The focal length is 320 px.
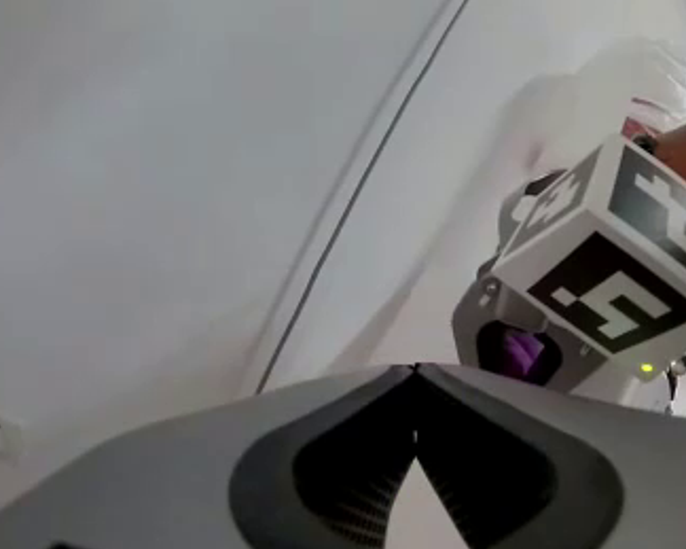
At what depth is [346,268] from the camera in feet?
1.258

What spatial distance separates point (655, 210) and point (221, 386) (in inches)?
16.29

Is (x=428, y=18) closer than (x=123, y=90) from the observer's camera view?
No

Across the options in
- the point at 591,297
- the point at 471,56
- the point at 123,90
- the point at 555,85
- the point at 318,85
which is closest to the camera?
the point at 591,297

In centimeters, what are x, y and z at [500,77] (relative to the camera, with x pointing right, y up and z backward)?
(22.8, 29.0, -37.4)

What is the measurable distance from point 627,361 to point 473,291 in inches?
3.75

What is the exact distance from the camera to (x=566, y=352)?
161 mm

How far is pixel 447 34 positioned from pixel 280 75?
0.230m

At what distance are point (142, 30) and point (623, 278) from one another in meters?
0.393

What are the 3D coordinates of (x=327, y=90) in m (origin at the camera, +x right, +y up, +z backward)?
(-0.024, 0.195, -0.308)

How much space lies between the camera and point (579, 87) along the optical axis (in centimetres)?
37.2

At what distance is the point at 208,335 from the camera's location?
350 millimetres

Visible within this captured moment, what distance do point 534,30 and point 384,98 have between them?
332 millimetres

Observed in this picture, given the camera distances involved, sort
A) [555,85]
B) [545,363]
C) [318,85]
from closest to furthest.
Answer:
[545,363] < [318,85] < [555,85]

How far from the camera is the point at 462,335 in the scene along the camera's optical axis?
0.682 feet

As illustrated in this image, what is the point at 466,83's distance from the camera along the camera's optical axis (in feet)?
1.177

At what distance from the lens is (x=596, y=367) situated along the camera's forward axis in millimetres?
150

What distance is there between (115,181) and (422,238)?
35.0cm

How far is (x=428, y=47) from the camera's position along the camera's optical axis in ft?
1.065

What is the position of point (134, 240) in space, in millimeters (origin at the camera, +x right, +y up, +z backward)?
(-202, 25, -294)

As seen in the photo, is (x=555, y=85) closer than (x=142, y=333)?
No

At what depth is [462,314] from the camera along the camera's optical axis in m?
0.200
